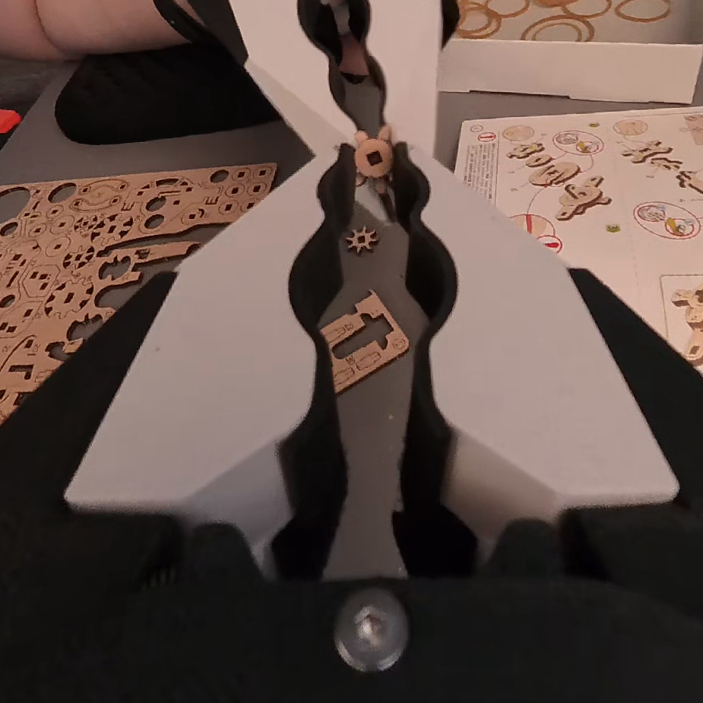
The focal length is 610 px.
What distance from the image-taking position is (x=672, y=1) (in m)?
0.304

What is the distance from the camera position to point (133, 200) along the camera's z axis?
0.324m

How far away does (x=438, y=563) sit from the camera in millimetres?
204

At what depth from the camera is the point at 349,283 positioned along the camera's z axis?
0.264 m

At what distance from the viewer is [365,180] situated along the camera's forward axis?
0.155 m

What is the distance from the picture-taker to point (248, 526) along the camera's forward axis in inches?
3.04

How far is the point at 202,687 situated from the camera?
55 mm

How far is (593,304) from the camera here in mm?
88

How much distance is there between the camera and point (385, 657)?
6.0 centimetres

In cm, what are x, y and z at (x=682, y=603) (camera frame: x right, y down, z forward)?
(3.0, 2.1, 6.1)
